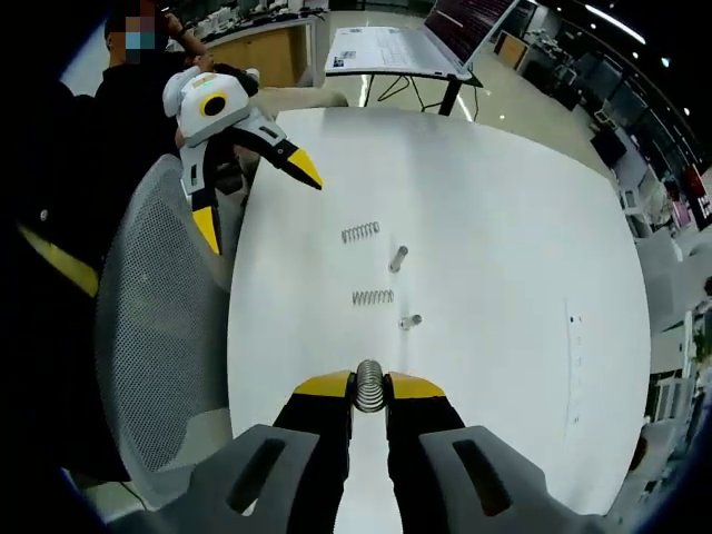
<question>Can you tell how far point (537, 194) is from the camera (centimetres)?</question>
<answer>40.0 cm</answer>
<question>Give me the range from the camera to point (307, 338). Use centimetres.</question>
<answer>28.8 cm</answer>
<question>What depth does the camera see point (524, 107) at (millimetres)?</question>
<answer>1945 mm</answer>
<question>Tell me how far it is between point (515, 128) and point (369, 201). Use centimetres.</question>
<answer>243.3 cm</answer>
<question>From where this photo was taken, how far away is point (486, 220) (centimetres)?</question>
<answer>36.2 cm</answer>
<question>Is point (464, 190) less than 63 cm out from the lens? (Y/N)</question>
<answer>Y</answer>
